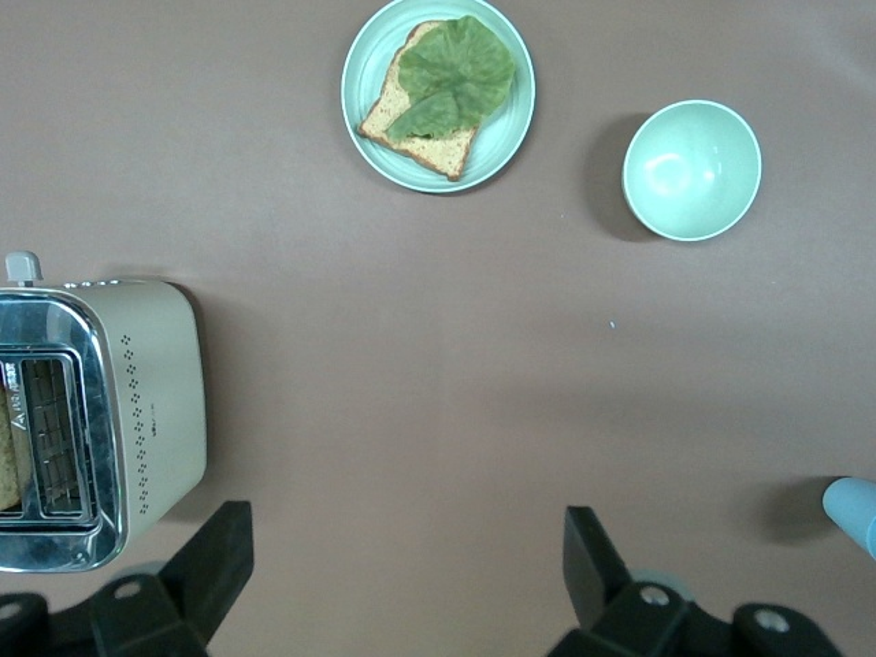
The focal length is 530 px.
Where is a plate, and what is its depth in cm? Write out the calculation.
Pixel: (381, 37)
Opposite edges: (341, 96), (534, 96)
Apparent size = 534 - 341 = 193 px
Physical size: about 20.0 cm
Distance = focal length * physical size / apparent size = 530 * 20.0 / 193 = 54.9 cm
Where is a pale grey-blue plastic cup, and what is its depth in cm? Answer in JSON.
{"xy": [850, 498], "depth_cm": 57.8}
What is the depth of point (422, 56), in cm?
52.9
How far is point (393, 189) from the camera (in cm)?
57.9
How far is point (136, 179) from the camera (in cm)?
58.3
